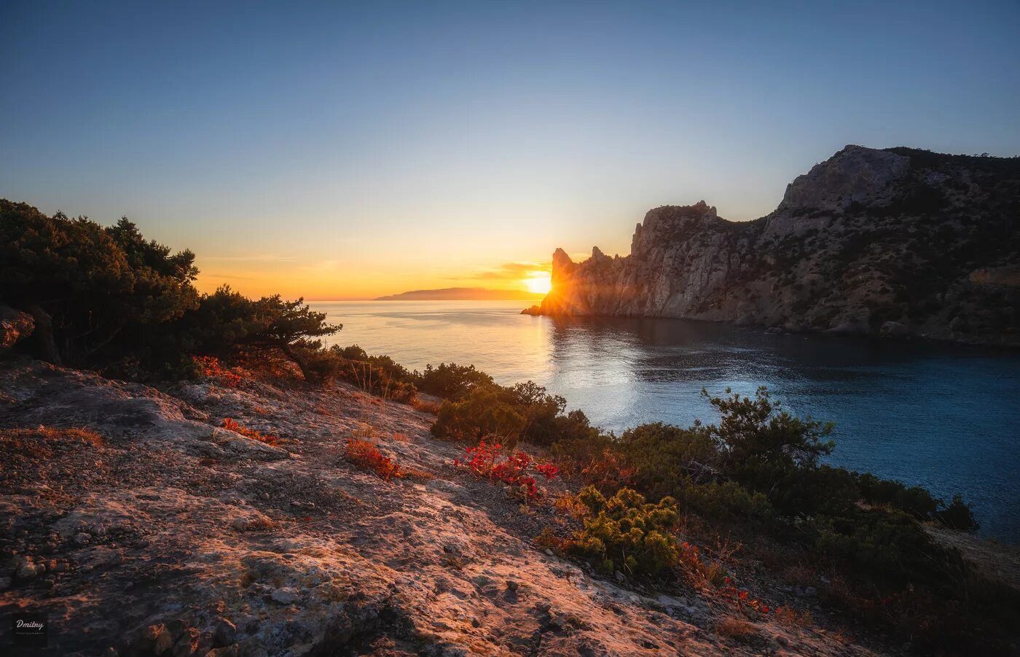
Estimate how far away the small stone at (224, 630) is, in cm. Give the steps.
Edge pixels: (224, 617), (224, 646)
Actual size ≈ 18.0 cm
Size in the image = 646 - 617 = 29 px
Focal length ≈ 420 px
Distance = focal length · actual size / size in the image = 420 · 18.0 / 29 = 260.7 cm
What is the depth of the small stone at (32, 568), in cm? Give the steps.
Edge pixels: (15, 569), (45, 568)
Actual size ≈ 20.6 cm
Size in the image = √((45 - 15)² + (569 - 568)²) = 30 px
Distance = focal length · actual size / size in the image = 420 · 20.6 / 30 = 288.4 cm
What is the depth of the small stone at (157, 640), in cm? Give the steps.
Edge pixels: (136, 640), (173, 640)
Actual size ≈ 21.5 cm
Size in the image = 173 - 136 = 37 px
Distance = focal length · actual size / size in the image = 420 · 21.5 / 37 = 244.1 cm
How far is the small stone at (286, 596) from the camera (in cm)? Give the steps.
Edge pixels: (269, 596), (299, 596)
Actual size ≈ 21.9 cm
Size in the image = 299 - 269 = 30 px
Distance = focal length · actual size / size in the image = 420 · 21.9 / 30 = 306.6 cm
